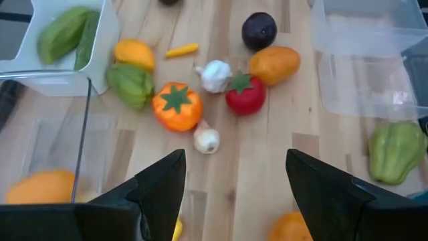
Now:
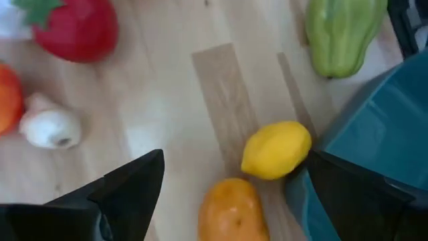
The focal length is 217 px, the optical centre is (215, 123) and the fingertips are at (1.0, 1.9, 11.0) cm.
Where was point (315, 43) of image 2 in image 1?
[373, 155]
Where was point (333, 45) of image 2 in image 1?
[386, 159]
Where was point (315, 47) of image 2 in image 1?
[373, 157]
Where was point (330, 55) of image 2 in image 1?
[383, 165]
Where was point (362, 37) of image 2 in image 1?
[406, 162]
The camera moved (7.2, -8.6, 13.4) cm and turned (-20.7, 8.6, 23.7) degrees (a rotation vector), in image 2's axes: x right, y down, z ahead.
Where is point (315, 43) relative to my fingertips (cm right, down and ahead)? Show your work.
Match in image 1: (373, 155)
Lens distortion: small
Corrected for the turn = (373, 155) rotated by (20.7, -8.6, -23.7) degrees = (320, 20)
Parallax in y = 20 - 43 = -23 px
Pixels from centre = 20 - 123 = -103 px
Depth = (focal length · move down - pixels from centre · move ahead) / parallax = (217 · (-8.6) - (-103) · 13.4) / (-23) = (-1866.2 - (-1380.2)) / (-23) = -486 / (-23) = 21.1 cm
Right of the camera = (x - centre x) · depth / focal length = (315 - 215) · 21.1 / 217 = 9.7 cm
Down from the camera = (y - centre y) · depth / focal length = (43 - 123) · 21.1 / 217 = -7.8 cm
From the fingertips = (right, down, depth) - fingertips = (9.7, -7.8, 21.1) - (1.0, 1.9, 11.0) = (8.7, -9.7, 10.1) cm
Is that point where the fingertips would close? no
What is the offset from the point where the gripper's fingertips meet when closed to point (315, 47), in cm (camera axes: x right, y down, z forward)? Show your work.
Match in image 1: (373, 157)
Lens distortion: small
Corrected for the turn = (373, 157) rotated by (20.7, -8.6, -23.7) degrees = (320, 22)
Parallax in y = 22 - 47 = -25 px
Pixels from centre = 22 - 123 = -101 px
Depth = (focal length · move down - pixels from centre · move ahead) / parallax = (217 · (-8.6) - (-101) · 13.4) / (-25) = (-1866.2 - (-1353.4)) / (-25) = -512.8 / (-25) = 20.5 cm
Right of the camera = (x - centre x) · depth / focal length = (315 - 215) · 20.5 / 217 = 9.4 cm
Down from the camera = (y - centre y) · depth / focal length = (47 - 123) · 20.5 / 217 = -7.2 cm
From the fingertips = (right, down, depth) - fingertips = (9.4, -7.2, 20.5) - (1.0, 1.9, 11.0) = (8.4, -9.1, 9.5) cm
Is that point where the fingertips would close? no
